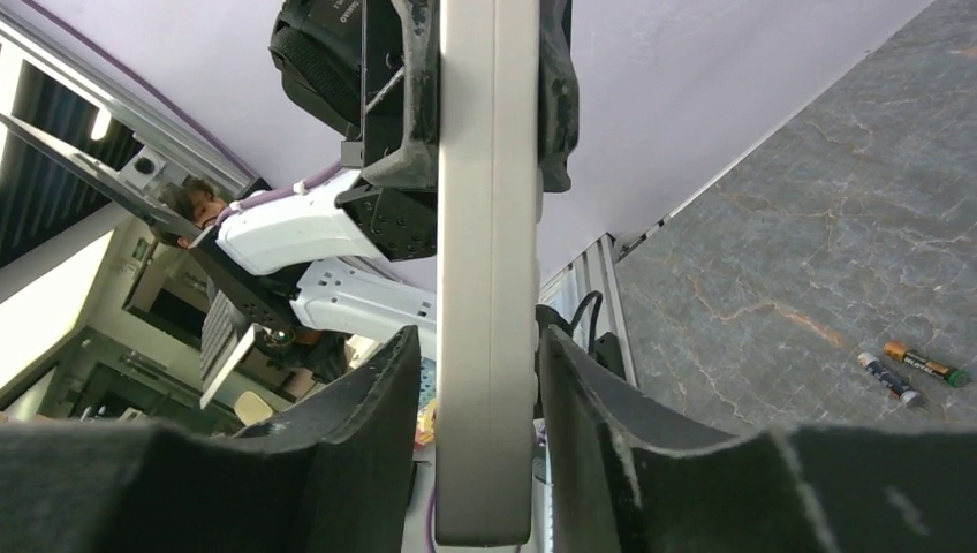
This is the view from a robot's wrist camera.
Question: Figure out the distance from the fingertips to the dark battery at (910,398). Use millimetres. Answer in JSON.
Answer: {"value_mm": 284}

